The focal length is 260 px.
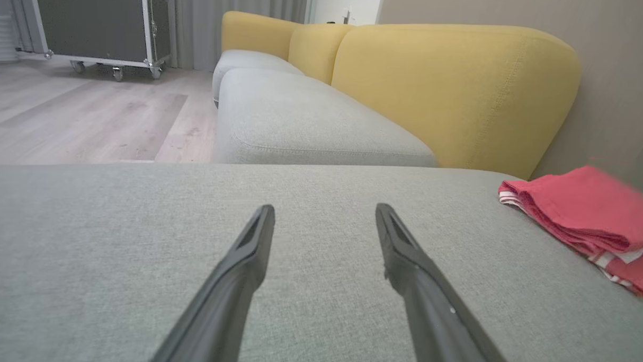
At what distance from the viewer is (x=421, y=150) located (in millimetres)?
676

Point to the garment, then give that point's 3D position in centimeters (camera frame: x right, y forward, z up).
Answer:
[589, 212], at (32.0, 29.1, -3.8)

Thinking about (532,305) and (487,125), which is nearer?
(532,305)

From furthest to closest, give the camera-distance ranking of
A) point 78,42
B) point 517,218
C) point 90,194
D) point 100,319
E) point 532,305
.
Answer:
point 78,42 → point 517,218 → point 90,194 → point 532,305 → point 100,319

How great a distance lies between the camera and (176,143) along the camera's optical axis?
122.1cm

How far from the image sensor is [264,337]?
0.14m

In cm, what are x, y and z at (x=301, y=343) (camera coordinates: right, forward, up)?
(-1.1, 14.0, -9.1)

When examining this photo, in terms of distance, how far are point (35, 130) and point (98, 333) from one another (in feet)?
5.10

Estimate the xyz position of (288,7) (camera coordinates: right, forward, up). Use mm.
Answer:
(-391, 3094, 2051)

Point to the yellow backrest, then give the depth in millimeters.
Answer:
(451,85), 731 millimeters

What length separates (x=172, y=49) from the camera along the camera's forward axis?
2934 millimetres

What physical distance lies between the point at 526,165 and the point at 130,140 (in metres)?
1.54

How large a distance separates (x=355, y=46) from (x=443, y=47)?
0.62 meters

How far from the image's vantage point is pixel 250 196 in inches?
10.32

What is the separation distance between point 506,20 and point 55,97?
7.626 ft

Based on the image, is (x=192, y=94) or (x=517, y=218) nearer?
(x=517, y=218)

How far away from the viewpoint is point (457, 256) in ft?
0.75

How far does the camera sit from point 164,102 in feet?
5.78

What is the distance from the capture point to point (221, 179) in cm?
29.0
